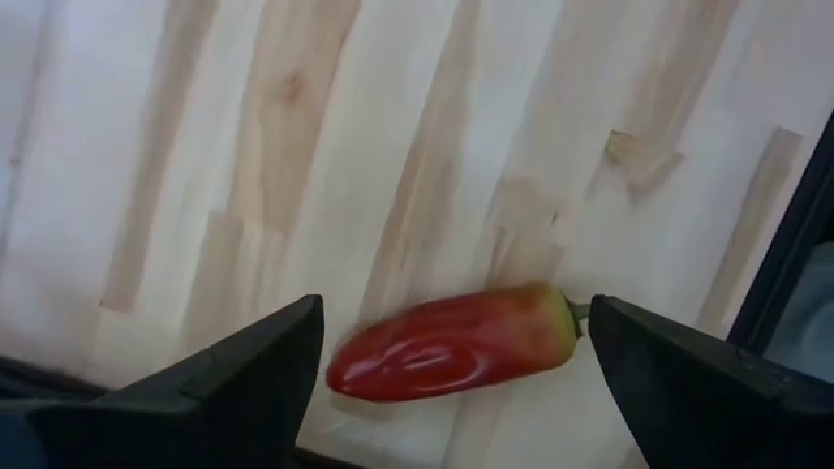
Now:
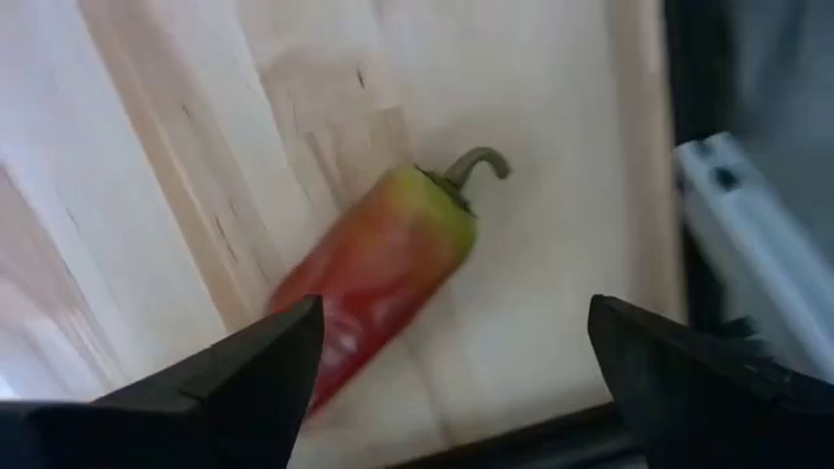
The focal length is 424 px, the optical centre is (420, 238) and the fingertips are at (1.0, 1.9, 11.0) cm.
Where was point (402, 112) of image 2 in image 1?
[565, 251]
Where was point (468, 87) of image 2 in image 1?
[614, 262]
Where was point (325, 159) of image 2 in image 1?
[500, 249]
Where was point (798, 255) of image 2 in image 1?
out of view
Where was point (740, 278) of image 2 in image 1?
out of view
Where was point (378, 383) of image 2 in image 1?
[424, 411]
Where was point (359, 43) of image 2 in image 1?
[567, 196]
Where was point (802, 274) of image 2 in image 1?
out of view
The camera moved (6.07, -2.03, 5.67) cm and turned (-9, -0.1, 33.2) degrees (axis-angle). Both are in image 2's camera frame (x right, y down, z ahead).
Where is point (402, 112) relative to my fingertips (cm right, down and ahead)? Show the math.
Match in image 1: (565, 251)
Lens distortion: small
Without the rotation = (565, 251) rotated by (9, 0.1, -33.2) degrees = (533, 104)
Disparity in x = 533 − 402 = 131 px
Pixels from centre = 533 − 420 = 113 px
Depth = (focal length × move right − pixels from centre × move ahead) ÷ disparity = (424 × 6.07 − 113 × 5.67) ÷ 131 = (2573.68 − 640.71) ÷ 131 = 1932.97 ÷ 131 = 14.8 cm
Right of the camera = (x − centre x) × depth ÷ focal length = (402 − 420) × 14.8 ÷ 424 = -0.6 cm
Down from the camera = (y − centre y) × depth ÷ focal length = (112 − 238) × 14.8 ÷ 424 = -4.4 cm
From the fingertips = (right, down, depth) − fingertips = (-0.6, -4.4, 14.8) − (1.0, 1.9, 11.0) = (-1.6, -6.3, 3.8) cm
Between the fingers? no
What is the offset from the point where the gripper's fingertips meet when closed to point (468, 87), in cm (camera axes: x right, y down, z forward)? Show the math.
Match in image 1: (614, 262)
Lens distortion: small
Without the rotation = (614, 262) rotated by (9, 0.1, -33.2) degrees = (581, 85)
Disparity in x = 581 − 468 = 113 px
Pixels from centre = 581 − 420 = 161 px
Depth = (focal length × move right − pixels from centre × move ahead) ÷ disparity = (424 × 6.07 − 161 × 5.67) ÷ 113 = (2573.68 − 912.87) ÷ 113 = 1660.81 ÷ 113 = 14.7 cm
Right of the camera = (x − centre x) × depth ÷ focal length = (468 − 420) × 14.7 ÷ 424 = 1.7 cm
Down from the camera = (y − centre y) × depth ÷ focal length = (87 − 238) × 14.7 ÷ 424 = -5.2 cm
From the fingertips = (right, down, depth) − fingertips = (1.7, -5.2, 14.7) − (1.0, 1.9, 11.0) = (0.7, -7.1, 3.7) cm
Between the fingers? no
